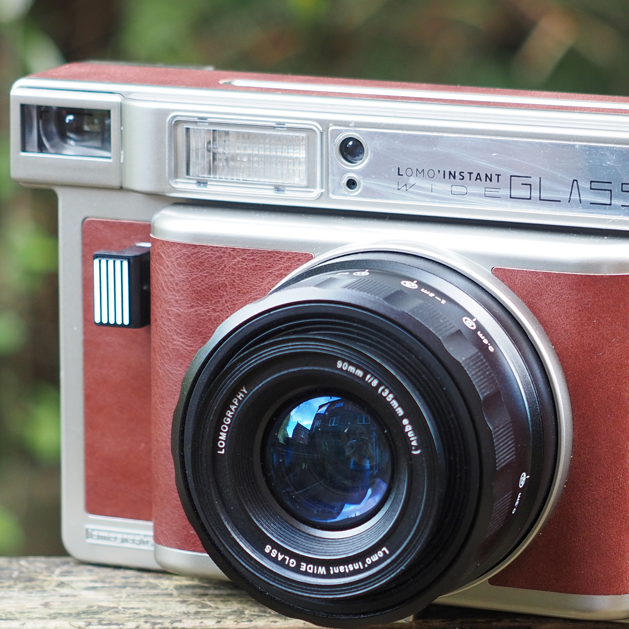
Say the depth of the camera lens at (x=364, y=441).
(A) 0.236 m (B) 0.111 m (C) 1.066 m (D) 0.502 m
D
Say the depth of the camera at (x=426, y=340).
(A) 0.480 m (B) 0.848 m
A
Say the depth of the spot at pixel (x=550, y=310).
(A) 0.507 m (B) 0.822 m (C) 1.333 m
A
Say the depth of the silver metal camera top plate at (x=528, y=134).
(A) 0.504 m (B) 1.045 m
A
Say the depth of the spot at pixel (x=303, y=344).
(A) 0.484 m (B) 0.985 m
A
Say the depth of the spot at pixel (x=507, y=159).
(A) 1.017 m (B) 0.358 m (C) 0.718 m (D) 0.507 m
D
